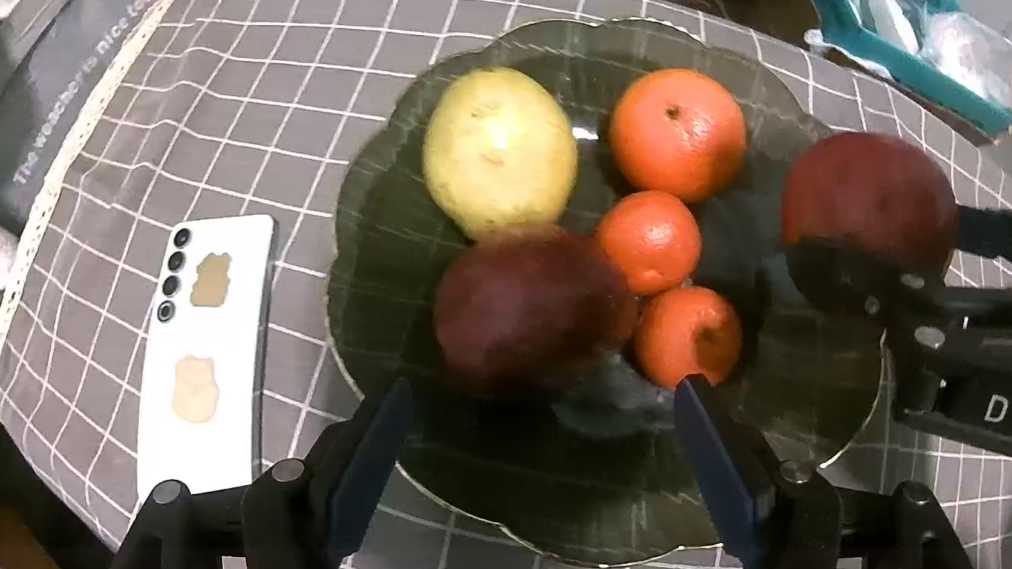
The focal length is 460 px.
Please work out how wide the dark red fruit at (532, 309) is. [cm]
6.9 centimetres
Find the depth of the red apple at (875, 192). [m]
0.111 metres
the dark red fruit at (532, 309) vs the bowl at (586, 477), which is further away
the bowl
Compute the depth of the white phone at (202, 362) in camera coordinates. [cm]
17.1 centimetres
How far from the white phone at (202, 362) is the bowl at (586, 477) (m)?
0.186 metres
